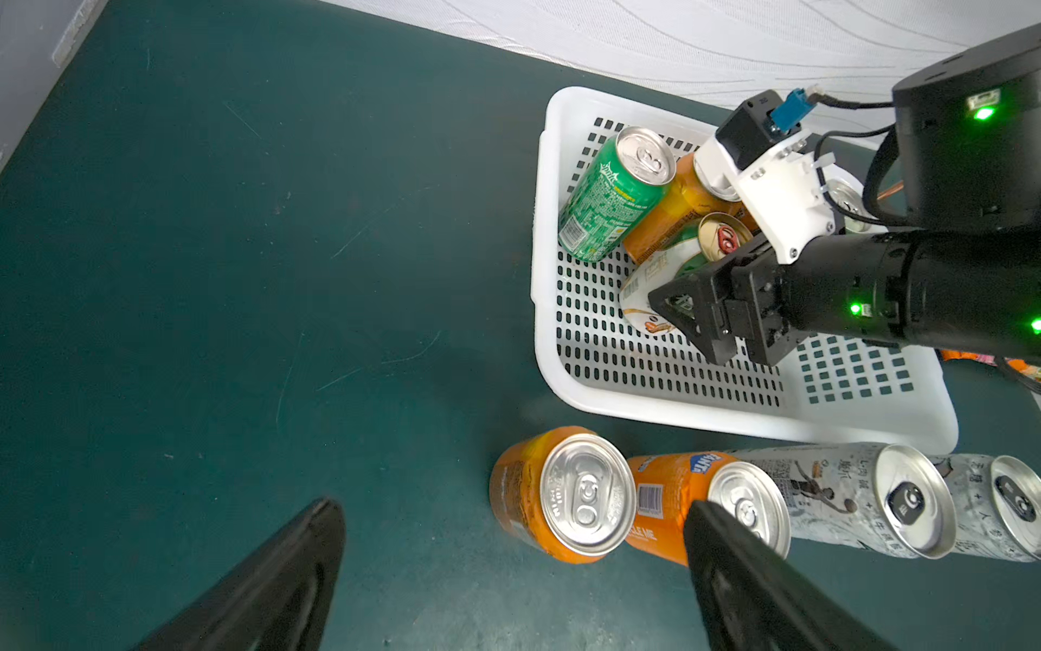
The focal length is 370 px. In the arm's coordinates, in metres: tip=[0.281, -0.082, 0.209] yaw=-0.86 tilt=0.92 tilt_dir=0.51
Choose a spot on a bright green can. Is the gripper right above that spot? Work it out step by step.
Bright green can: pixel (611, 197)
Spot straight below the gripper: (448, 502)
Error right in the picture: about 0.107 m
Error up in the picture: about 0.207 m
Picture right, in the arm's axes = (cos(yaw), sin(yaw)) = (cos(-0.86), sin(-0.86)) = (0.652, -0.758)
Picture up, in the arm's axes = (-sin(yaw), cos(yaw)) = (0.758, 0.652)
Move = error right * picture right + error up * picture up = 0.107 * (0.652, -0.758) + 0.207 * (0.758, 0.652) = (0.227, 0.054) m
Goal = tip + move = (0.281, -0.082) + (0.227, 0.054) = (0.508, -0.028) m
Distance to move = sqrt(0.227^2 + 0.054^2) = 0.233 m
Lined up (within 0.02 m)? 0.233 >= 0.02, so no
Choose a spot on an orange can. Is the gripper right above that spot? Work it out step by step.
Orange can: pixel (670, 215)
Spot straight below the gripper: (448, 502)
Error right in the picture: about 0.169 m
Error up in the picture: about 0.210 m
Picture right, in the arm's axes = (cos(yaw), sin(yaw)) = (cos(-0.86), sin(-0.86)) = (0.652, -0.758)
Picture up, in the arm's axes = (-sin(yaw), cos(yaw)) = (0.758, 0.652)
Move = error right * picture right + error up * picture up = 0.169 * (0.652, -0.758) + 0.210 * (0.758, 0.652) = (0.269, 0.009) m
Goal = tip + move = (0.281, -0.082) + (0.269, 0.009) = (0.550, -0.073) m
Distance to move = sqrt(0.269^2 + 0.009^2) = 0.269 m
Lined up (within 0.02 m)? 0.269 >= 0.02, so no
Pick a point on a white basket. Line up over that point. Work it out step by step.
White basket: pixel (541, 225)
Spot straight below the gripper: (448, 502)
Error right in the picture: about 0.044 m
Error up in the picture: about 0.166 m
Picture right, in the arm's axes = (cos(yaw), sin(yaw)) = (cos(-0.86), sin(-0.86)) = (0.652, -0.758)
Picture up, in the arm's axes = (-sin(yaw), cos(yaw)) = (0.758, 0.652)
Move = error right * picture right + error up * picture up = 0.044 * (0.652, -0.758) + 0.166 * (0.758, 0.652) = (0.155, 0.075) m
Goal = tip + move = (0.281, -0.082) + (0.155, 0.075) = (0.436, -0.007) m
Distance to move = sqrt(0.155^2 + 0.075^2) = 0.172 m
Already lined up (within 0.02 m)? 0.172 >= 0.02, so no
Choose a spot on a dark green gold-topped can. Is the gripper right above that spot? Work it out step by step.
Dark green gold-topped can: pixel (724, 236)
Spot straight below the gripper: (448, 502)
Error right in the picture: about 0.186 m
Error up in the picture: about 0.171 m
Picture right, in the arm's axes = (cos(yaw), sin(yaw)) = (cos(-0.86), sin(-0.86)) = (0.652, -0.758)
Picture up, in the arm's axes = (-sin(yaw), cos(yaw)) = (0.758, 0.652)
Move = error right * picture right + error up * picture up = 0.186 * (0.652, -0.758) + 0.171 * (0.758, 0.652) = (0.251, -0.029) m
Goal = tip + move = (0.281, -0.082) + (0.251, -0.029) = (0.532, -0.111) m
Distance to move = sqrt(0.251^2 + (-0.029)^2) = 0.253 m
Lined up (within 0.02 m)? 0.253 >= 0.02, so no
